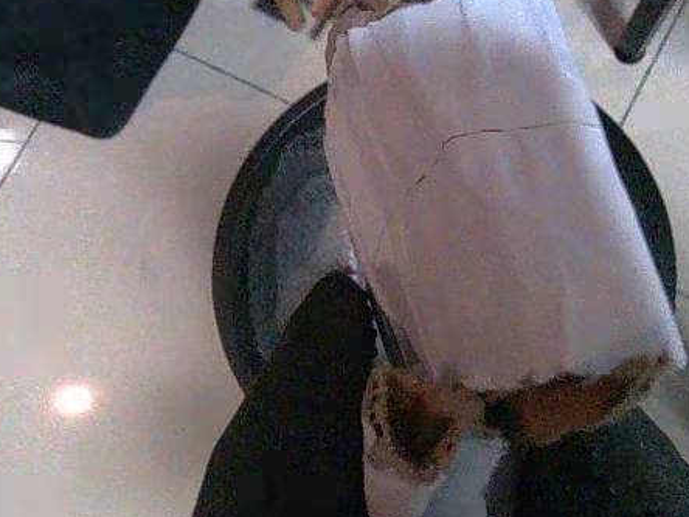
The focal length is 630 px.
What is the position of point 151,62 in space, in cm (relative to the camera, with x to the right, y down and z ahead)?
(-19.5, -19.8, 64.2)

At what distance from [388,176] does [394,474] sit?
0.031 metres

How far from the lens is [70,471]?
62.4cm

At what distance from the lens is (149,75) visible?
64.7cm

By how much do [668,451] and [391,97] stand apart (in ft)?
0.155

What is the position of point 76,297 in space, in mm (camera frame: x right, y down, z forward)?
(-268, 39, 645)

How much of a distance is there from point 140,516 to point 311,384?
2.008ft

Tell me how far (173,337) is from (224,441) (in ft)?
1.928

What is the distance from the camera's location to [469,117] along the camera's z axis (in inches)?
2.46

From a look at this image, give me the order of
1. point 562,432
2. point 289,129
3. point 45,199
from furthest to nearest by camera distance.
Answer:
point 45,199 > point 289,129 > point 562,432

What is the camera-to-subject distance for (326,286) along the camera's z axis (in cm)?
8.4

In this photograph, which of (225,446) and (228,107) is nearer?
(225,446)

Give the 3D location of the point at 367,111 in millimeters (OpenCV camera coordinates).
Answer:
(3, -17, 71)

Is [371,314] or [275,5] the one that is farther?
[275,5]

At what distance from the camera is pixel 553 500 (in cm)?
6.0

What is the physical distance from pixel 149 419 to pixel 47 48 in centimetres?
34.6

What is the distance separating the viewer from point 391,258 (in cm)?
6.9

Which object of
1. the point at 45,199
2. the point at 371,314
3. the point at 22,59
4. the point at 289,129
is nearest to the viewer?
the point at 371,314

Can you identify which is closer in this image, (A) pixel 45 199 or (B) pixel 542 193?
(B) pixel 542 193

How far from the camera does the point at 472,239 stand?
0.200 feet

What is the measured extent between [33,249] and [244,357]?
0.407 metres

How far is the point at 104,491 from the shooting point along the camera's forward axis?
2.014 ft

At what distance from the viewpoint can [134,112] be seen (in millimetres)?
652
